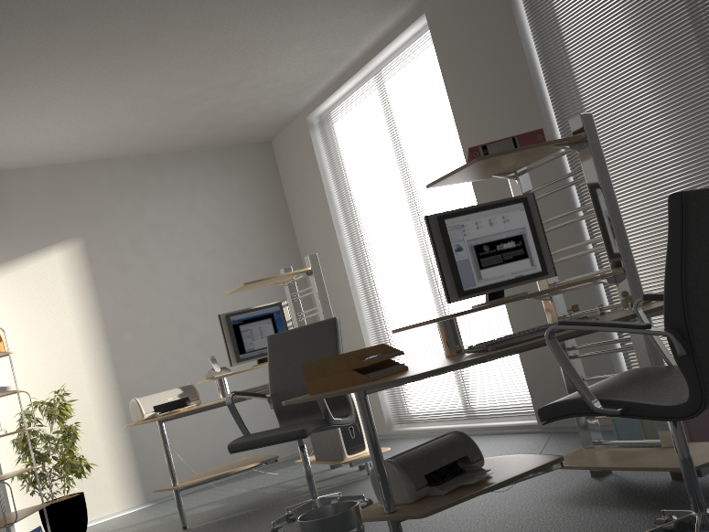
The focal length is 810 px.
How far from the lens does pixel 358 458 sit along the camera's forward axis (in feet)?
17.5

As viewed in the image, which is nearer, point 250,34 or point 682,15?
point 682,15

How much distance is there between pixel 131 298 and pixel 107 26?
2.92 meters

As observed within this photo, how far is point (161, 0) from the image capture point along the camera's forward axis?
4.56m

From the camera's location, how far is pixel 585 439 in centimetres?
370

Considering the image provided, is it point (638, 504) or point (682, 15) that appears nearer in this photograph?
point (638, 504)

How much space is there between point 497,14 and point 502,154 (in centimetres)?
200

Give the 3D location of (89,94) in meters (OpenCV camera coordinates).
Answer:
(-1.83, -1.18, 5.65)

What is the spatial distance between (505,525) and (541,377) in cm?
200

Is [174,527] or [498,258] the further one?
[174,527]

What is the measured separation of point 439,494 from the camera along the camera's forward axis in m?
2.84

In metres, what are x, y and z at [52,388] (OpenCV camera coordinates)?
(-2.44, 1.00, 6.61)

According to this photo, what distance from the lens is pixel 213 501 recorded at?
6058mm

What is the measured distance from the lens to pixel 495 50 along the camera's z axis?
5011mm

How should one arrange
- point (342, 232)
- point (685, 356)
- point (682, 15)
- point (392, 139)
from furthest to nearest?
point (342, 232) → point (392, 139) → point (682, 15) → point (685, 356)

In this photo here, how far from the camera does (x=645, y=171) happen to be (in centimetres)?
428

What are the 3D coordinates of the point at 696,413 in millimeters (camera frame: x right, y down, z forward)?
(911, 393, 2136)

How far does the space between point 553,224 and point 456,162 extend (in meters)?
1.21

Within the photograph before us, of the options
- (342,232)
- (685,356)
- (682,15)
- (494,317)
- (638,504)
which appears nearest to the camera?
(685,356)

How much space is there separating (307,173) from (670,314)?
5.53 metres

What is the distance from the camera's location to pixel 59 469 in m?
5.95

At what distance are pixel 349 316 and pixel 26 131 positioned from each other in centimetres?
303

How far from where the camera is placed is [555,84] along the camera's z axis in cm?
472
